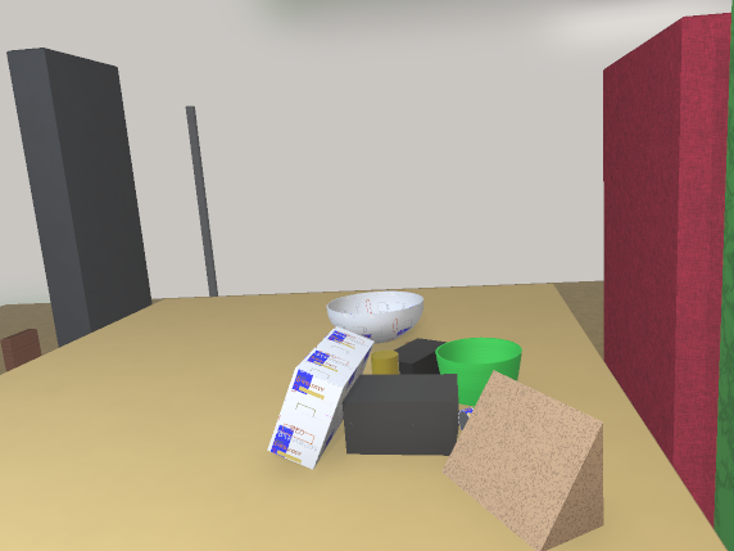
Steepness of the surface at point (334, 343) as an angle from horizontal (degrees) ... 24°
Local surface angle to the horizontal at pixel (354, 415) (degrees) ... 90°
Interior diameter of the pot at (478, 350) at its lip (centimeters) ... 10 centimetres
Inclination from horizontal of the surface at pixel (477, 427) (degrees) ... 54°
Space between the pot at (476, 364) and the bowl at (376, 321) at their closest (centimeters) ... 16 centimetres
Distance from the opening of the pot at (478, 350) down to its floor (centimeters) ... 5 centimetres
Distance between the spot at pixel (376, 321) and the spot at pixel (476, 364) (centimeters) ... 26 centimetres
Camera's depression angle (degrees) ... 10°
